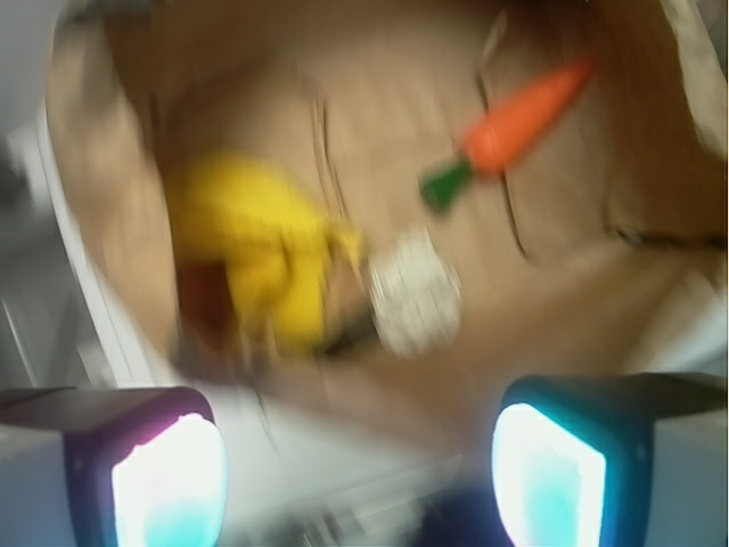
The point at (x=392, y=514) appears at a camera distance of 22.3 centimetres.
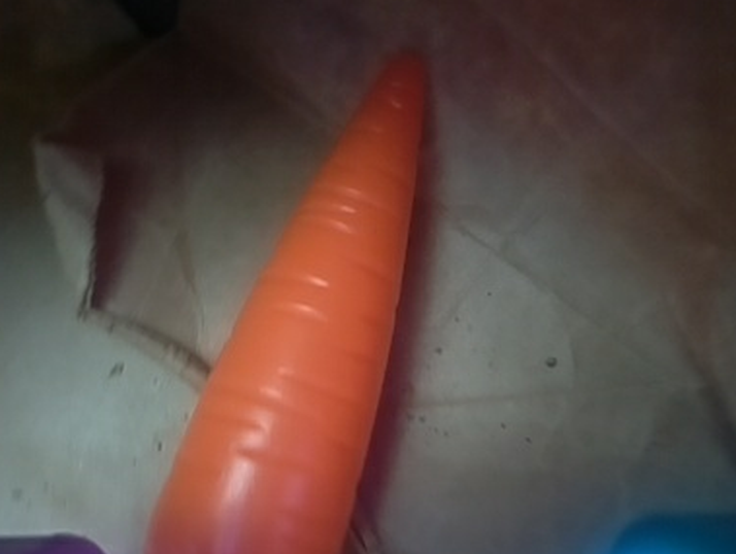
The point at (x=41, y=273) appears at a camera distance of 12.5 centimetres.
